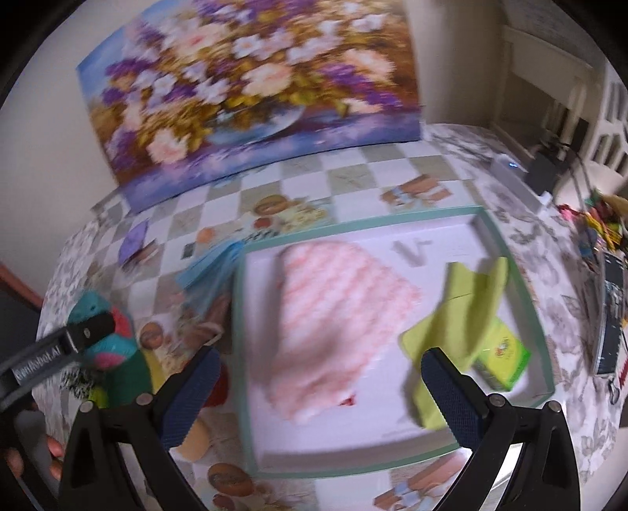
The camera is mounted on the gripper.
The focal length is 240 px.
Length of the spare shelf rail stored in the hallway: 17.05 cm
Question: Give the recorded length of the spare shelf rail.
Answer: 17.05 cm

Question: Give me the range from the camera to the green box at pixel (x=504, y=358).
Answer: 15.9 cm.

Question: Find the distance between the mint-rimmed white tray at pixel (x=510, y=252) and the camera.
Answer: 20.0 cm.

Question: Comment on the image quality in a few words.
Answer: Slightly soft, with darkened corners

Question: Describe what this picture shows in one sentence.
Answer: A gripper with two dark padded jaws reaches over a green-rimmed white tray holding a pink striped cloth, a lime-green cloth and a small green packet, on a patterned table with a floral painting behind.

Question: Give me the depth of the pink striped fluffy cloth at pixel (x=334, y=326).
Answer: 19.8 cm.

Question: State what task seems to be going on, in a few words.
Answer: Picking up or sorting items in a tray

